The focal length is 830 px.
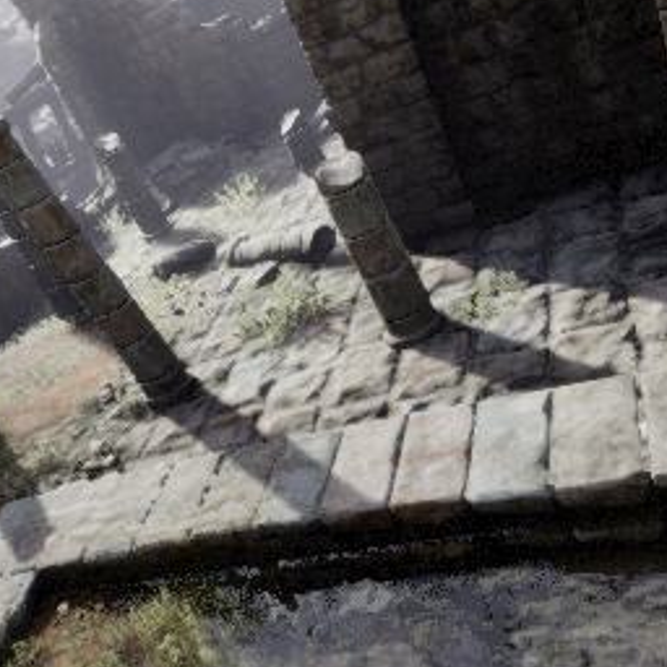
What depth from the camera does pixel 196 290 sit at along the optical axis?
14.1m

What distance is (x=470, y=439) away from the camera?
716 centimetres

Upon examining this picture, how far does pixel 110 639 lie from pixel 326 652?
221 cm

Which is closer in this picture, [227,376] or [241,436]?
[241,436]

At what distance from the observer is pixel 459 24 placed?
10.5 metres

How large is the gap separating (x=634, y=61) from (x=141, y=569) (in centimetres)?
804

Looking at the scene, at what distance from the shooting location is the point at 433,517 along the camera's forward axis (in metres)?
6.77

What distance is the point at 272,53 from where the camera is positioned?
69.2 feet

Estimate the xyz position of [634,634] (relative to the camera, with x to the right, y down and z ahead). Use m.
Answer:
(2.06, 2.08, 5.60)

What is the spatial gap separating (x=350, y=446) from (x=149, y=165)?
15.0 m

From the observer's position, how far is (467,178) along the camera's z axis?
11.6 metres

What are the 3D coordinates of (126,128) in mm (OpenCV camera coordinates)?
(-5505, -5283, 22505)

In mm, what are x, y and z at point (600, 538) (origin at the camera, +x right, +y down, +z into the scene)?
(2068, 1613, 6421)

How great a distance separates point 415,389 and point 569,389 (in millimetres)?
1966

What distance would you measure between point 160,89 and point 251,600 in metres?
17.5

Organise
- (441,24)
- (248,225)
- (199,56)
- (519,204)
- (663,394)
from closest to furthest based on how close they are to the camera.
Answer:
(663,394) → (441,24) → (519,204) → (248,225) → (199,56)

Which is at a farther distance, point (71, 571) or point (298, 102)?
point (298, 102)

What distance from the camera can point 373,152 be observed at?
1128 cm

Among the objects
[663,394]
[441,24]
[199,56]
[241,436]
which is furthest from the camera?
[199,56]

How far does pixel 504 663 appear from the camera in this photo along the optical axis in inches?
229

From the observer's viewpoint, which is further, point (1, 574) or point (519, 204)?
point (519, 204)

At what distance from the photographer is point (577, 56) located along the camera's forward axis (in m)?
10.4

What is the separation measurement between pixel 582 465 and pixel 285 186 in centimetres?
1164
